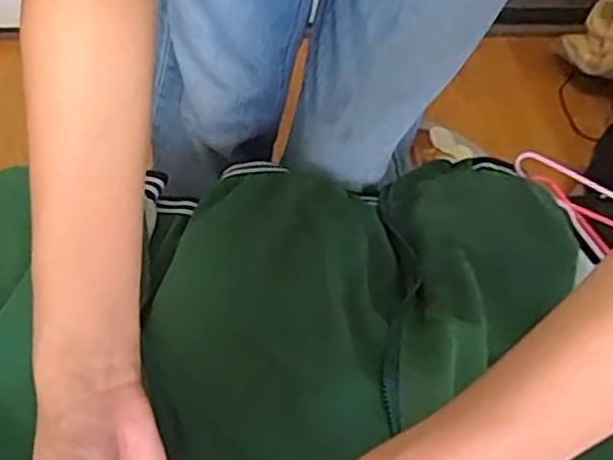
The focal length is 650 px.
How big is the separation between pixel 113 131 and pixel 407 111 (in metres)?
0.373

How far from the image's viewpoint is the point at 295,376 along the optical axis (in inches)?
17.31

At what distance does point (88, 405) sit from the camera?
0.253 metres

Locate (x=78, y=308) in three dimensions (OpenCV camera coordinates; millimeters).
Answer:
(-100, 34, 269)

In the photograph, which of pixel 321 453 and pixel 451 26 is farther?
pixel 451 26

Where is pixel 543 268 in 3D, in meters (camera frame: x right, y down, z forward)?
(0.177, 0.034, 0.574)

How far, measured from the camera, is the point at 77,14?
300 millimetres

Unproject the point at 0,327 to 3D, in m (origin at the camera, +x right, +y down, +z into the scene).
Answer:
(-0.227, 0.071, 0.442)

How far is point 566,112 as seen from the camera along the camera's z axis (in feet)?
5.273

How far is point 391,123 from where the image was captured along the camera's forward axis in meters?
0.637

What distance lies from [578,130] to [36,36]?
1.434 metres

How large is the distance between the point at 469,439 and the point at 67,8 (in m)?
0.258

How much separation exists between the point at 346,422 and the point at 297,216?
20.8 cm

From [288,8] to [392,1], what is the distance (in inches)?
4.86

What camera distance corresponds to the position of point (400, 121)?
0.642 metres

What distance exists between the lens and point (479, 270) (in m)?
0.570

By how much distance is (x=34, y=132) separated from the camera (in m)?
0.300

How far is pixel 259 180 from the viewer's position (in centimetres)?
60.8

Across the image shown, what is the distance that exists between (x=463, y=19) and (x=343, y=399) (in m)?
0.330
